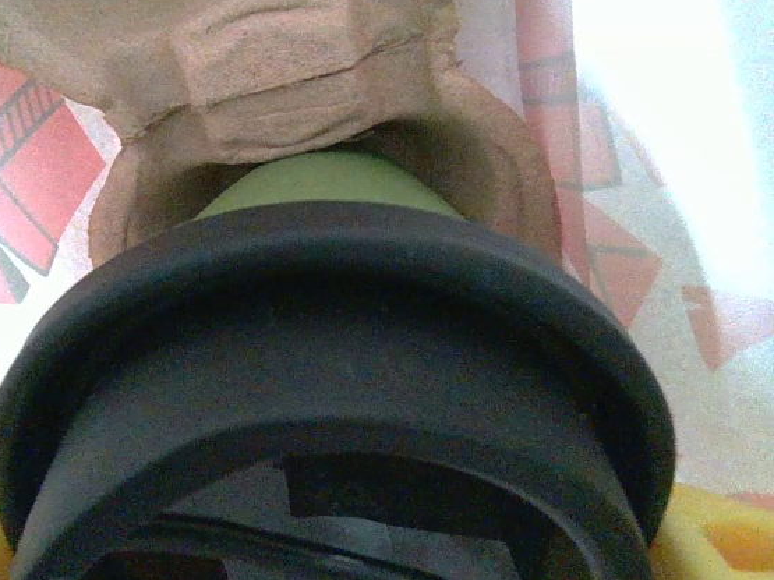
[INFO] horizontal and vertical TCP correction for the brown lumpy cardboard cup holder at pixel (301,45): Left 6 mm, up 68 mm.
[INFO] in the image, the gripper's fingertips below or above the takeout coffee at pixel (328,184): Below.
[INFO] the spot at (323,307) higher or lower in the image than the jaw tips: Higher.
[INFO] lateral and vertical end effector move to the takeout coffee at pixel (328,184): Left 0 mm, up 45 mm.
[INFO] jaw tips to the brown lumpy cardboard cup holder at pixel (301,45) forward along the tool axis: 55 mm.
